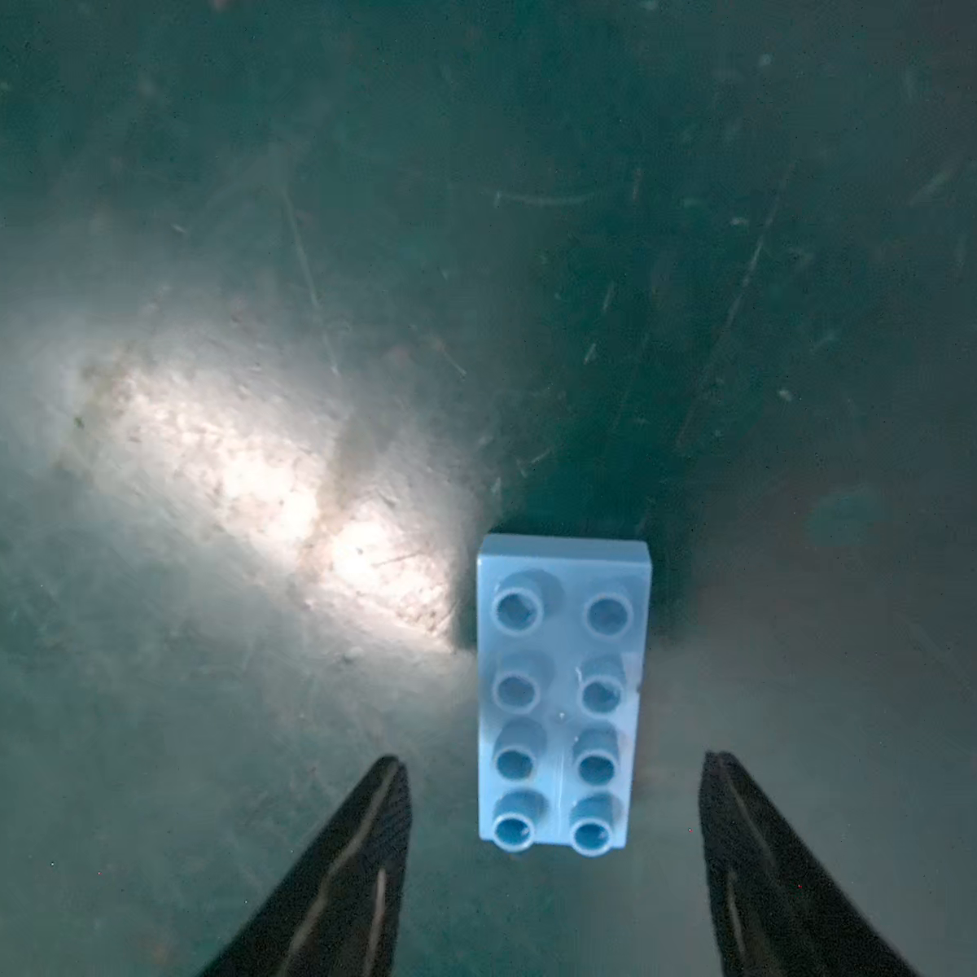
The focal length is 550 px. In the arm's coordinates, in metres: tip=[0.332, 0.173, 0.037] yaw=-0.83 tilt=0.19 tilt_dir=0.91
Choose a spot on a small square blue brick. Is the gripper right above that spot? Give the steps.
Small square blue brick: at (563, 592)
Spot straight below the gripper: (536, 735)
Offset right in the image ≈ 0.004 m
Offset up in the image ≈ 0.029 m
Image right, in the arm's axes = (cos(yaw), sin(yaw)) = (cos(-0.83), sin(-0.83)) = (0.675, -0.738)
Image up, in the arm's axes = (-sin(yaw), cos(yaw)) = (0.738, 0.675)
Move = offset right × image right + offset up × image up = 0.004 × (0.675, -0.738) + 0.029 × (0.738, 0.675) = (0.024, 0.017) m
Goal = tip + move = (0.332, 0.173) + (0.024, 0.017) = (0.356, 0.190) m
Distance to move = √(0.024² + 0.017²) = 0.029 m
Lined up (within 0.02 m)? 0.029 ≥ 0.02, so no
